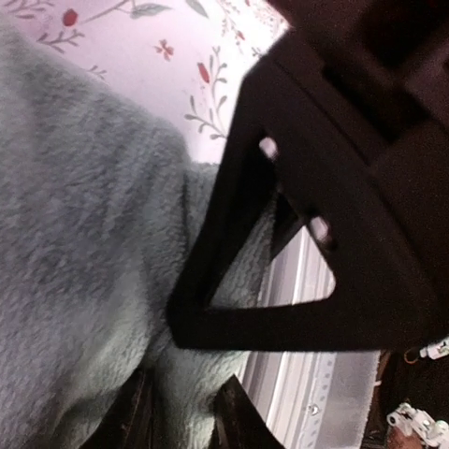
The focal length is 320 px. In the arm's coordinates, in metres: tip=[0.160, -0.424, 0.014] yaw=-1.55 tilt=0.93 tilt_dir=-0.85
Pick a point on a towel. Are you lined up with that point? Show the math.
Towel: at (45, 203)
Spot straight below the gripper: (181, 381)
Error right in the image ~ -0.040 m
Error up in the image ~ 0.054 m
Image right, in the arm's axes = (cos(yaw), sin(yaw)) = (cos(-1.55), sin(-1.55)) = (0.021, -1.000)
Image up, in the arm's axes = (-sin(yaw), cos(yaw)) = (1.000, 0.021)
Move = error right * image right + error up * image up = -0.040 * (0.021, -1.000) + 0.054 * (1.000, 0.021) = (0.053, 0.041) m
New position = tip + move = (0.160, -0.424) + (0.053, 0.041) = (0.213, -0.383) m
Length of the move = sqrt(0.053**2 + 0.041**2) = 0.067 m
Lined up (within 0.02 m)? 0.067 >= 0.02, so no
